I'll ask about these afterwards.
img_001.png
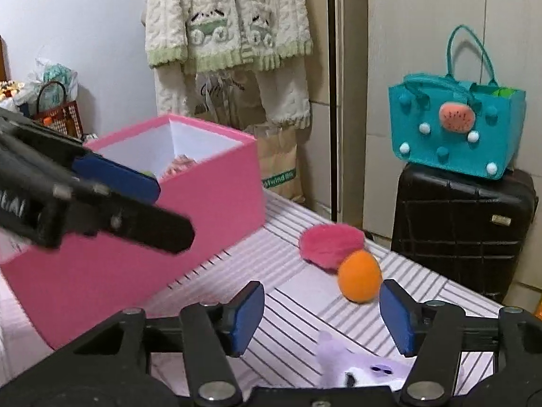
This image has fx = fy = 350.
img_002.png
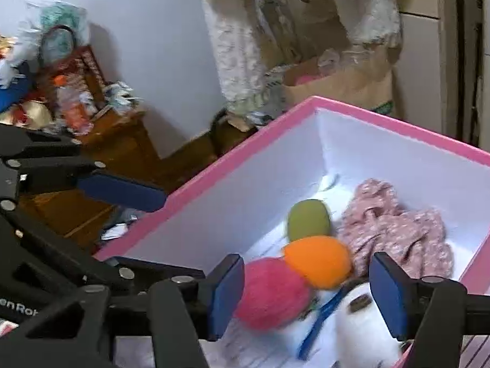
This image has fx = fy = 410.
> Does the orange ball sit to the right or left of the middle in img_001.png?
right
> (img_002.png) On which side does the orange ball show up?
right
